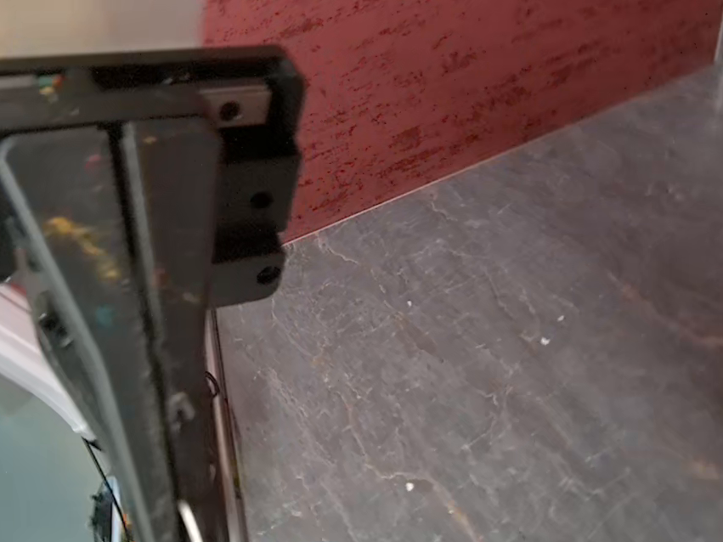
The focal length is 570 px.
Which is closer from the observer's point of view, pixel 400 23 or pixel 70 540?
pixel 70 540

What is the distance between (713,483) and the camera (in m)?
0.482

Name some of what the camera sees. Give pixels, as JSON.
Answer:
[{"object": "small silver ring", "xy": [190, 527]}]

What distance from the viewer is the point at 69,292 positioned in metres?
0.095

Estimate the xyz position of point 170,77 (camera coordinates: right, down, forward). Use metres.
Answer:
(-0.046, -0.043, 0.129)

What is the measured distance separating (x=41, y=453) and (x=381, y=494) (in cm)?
39.5

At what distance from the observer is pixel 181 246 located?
0.352ft

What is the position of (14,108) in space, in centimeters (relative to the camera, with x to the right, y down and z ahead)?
(-7.1, -3.2, 10.6)

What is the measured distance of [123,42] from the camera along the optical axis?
0.121 m

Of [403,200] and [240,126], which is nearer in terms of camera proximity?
[240,126]

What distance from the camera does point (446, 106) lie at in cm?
75.3

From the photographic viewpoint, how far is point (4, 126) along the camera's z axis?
0.335 ft

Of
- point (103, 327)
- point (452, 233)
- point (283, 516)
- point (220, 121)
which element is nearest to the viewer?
point (103, 327)

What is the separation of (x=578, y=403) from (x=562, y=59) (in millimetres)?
422

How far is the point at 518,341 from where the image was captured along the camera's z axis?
588 millimetres

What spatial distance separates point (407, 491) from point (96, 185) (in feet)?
1.515

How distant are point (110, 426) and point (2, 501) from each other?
63.4 centimetres

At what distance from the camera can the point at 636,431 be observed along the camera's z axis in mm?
516
